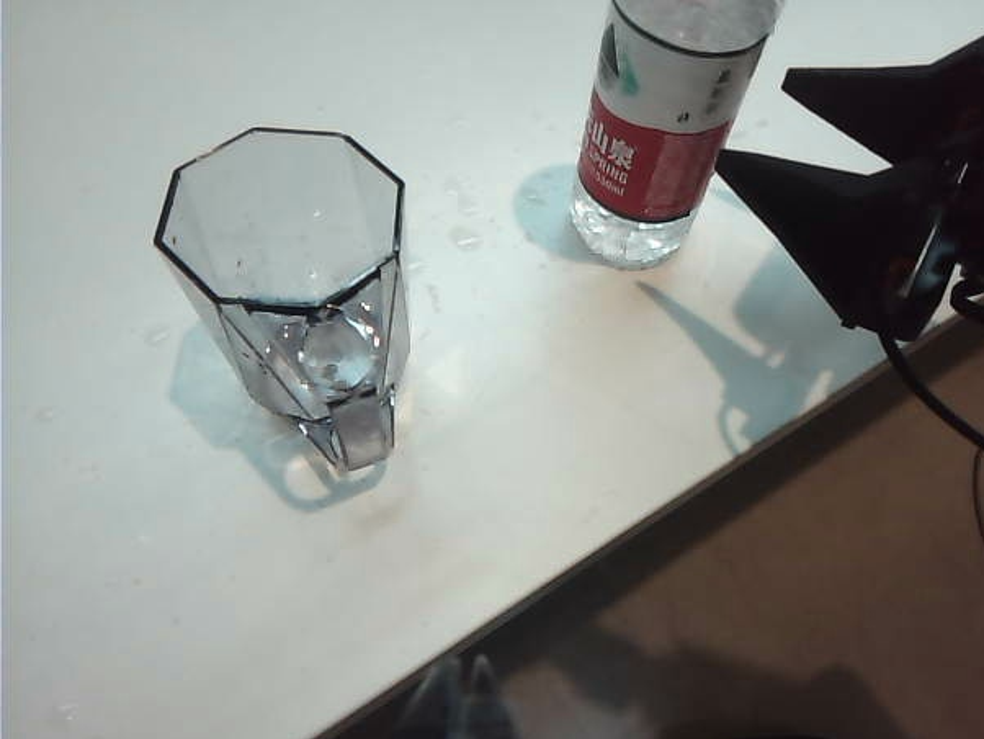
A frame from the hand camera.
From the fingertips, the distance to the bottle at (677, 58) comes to 25 centimetres.
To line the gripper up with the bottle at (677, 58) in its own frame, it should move 6 centimetres right and 5 centimetres up.
